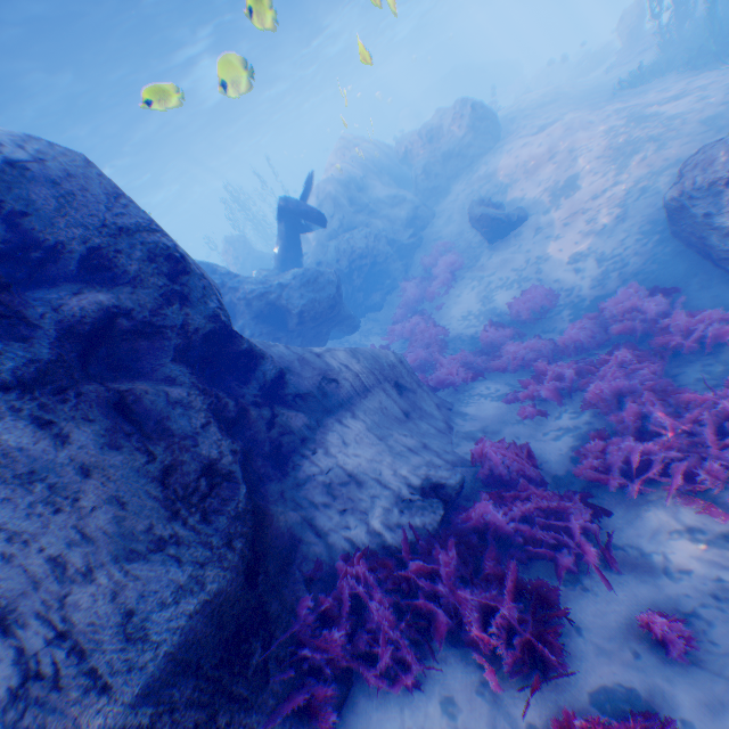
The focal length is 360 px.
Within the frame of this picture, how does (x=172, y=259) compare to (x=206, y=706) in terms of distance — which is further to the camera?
(x=172, y=259)

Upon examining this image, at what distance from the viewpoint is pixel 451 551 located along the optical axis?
13.8ft

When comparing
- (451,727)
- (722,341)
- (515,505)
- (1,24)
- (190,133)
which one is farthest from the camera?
(190,133)

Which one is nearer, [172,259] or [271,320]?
[172,259]

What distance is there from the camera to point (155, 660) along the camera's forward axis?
258cm

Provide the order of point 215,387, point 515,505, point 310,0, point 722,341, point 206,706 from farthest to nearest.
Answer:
point 310,0 > point 722,341 > point 215,387 > point 515,505 > point 206,706

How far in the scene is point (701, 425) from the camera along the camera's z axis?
4.98 m

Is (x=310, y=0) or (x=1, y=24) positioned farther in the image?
(x=310, y=0)

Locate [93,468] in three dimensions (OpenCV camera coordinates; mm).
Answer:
(-2276, 877, 3066)

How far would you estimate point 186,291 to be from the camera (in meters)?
5.01

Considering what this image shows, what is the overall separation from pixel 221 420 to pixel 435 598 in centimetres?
332

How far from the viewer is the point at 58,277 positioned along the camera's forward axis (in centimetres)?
409

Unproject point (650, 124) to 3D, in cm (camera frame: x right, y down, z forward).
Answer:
(893, -748, 1137)

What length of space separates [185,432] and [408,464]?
342 cm

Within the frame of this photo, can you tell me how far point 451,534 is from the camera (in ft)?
15.6

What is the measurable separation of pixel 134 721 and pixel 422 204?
19.8m

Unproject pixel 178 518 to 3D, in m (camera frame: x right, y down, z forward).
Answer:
(-1.70, 1.41, 3.32)

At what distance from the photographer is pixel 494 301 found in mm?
12281

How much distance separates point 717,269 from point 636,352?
2821 millimetres

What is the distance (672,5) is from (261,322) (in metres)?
22.0

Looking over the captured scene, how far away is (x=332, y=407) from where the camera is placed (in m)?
6.88

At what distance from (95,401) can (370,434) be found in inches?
161

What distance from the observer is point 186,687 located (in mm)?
2701
